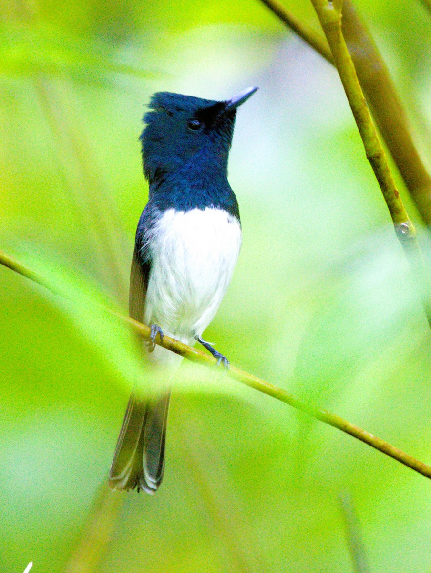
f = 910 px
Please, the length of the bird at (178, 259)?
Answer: Roughly 14.3cm
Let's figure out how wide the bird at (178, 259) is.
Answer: Roughly 3.5cm
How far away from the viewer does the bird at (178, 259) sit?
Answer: Roughly 32.6cm
